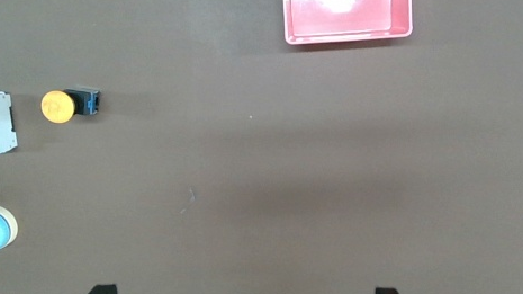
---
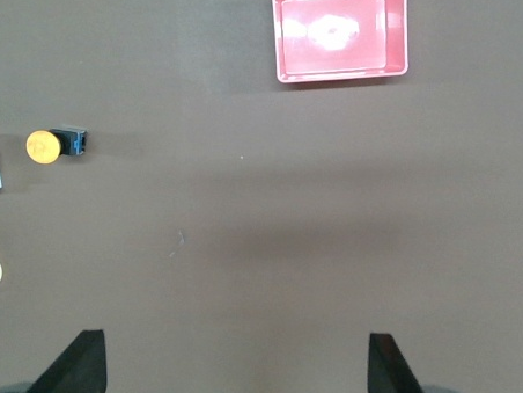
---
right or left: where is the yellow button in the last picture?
left

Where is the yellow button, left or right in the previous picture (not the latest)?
left

